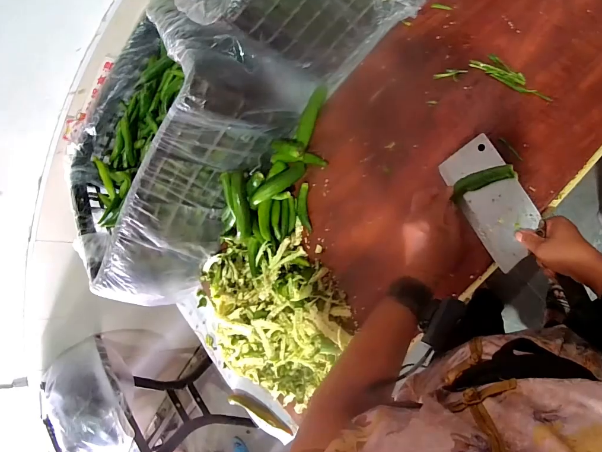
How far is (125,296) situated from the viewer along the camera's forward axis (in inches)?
23.98

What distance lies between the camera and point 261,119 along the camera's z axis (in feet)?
1.936

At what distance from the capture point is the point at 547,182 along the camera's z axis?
0.422m

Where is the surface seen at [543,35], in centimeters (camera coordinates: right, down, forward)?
(35.9, -31.5, 42.5)

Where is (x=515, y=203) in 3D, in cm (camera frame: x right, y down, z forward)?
(28.1, -3.3, 42.2)

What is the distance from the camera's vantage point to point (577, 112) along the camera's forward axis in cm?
39.6

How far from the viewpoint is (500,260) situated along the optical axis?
1.418 feet

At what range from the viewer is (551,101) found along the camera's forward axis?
42.3 cm

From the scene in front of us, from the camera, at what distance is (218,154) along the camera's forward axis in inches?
23.23

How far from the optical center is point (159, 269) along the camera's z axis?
675mm

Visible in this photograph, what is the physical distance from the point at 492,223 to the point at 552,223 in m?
0.088

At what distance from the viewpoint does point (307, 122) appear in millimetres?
622

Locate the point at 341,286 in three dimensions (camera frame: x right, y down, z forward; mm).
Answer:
(65, 99, 595)

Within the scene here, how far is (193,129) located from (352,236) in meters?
0.299

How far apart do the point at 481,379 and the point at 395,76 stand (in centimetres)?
48.1

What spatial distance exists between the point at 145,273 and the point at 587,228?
4.074 ft

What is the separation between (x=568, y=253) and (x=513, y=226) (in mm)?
99
